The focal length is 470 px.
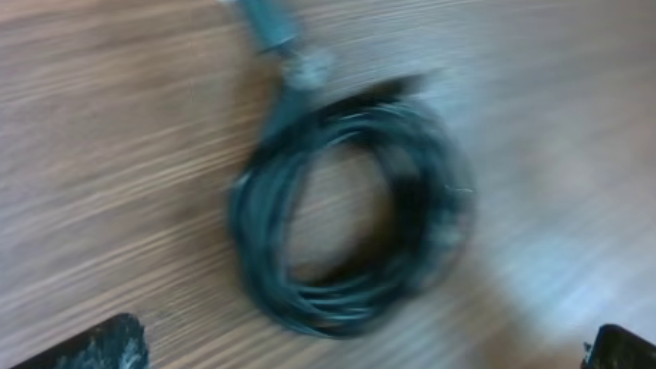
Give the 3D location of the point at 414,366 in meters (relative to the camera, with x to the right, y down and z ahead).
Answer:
(0.042, 0.088, 0.222)

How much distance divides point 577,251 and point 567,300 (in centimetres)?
3.0

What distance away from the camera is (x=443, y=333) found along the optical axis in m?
0.228

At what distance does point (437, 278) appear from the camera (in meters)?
0.225

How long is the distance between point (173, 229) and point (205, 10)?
0.080m

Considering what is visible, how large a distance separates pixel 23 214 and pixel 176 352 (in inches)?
2.72

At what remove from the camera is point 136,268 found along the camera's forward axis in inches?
6.68

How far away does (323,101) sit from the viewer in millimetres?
195

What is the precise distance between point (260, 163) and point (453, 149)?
0.097 m

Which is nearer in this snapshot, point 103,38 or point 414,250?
point 103,38

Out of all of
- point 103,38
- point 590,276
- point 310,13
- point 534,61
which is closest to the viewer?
point 103,38

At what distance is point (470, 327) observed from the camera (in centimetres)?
23.6

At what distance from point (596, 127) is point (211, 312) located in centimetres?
24.0

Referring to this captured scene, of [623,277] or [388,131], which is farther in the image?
[623,277]

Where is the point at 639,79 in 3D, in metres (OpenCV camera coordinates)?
(0.205, -0.069, 0.286)

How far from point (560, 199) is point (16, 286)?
255 mm

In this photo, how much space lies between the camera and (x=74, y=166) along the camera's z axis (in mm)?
160

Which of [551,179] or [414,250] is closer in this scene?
[414,250]

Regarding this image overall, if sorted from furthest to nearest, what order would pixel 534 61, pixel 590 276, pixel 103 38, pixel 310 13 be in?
pixel 590 276 > pixel 534 61 > pixel 310 13 > pixel 103 38

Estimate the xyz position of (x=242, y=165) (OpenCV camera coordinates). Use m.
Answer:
(-0.032, -0.007, 0.183)

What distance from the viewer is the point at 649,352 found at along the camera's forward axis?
0.073m

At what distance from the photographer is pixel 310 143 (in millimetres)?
189

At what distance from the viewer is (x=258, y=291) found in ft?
0.597
